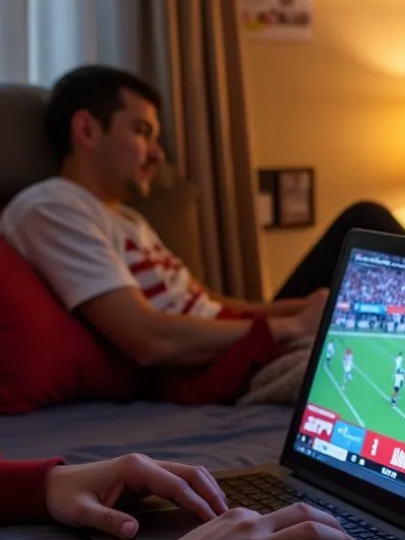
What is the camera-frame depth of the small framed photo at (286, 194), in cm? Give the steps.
Edge pixels: (286, 167), (286, 229)
Physical span across the line of sight ≈ 18.6 cm
Span in pixels = 229 - 167 = 62 px
Focal length ≈ 1180 px
Depth = focal length × physical span / span in pixels = 1180 × 18.6 / 62 = 354.0 cm
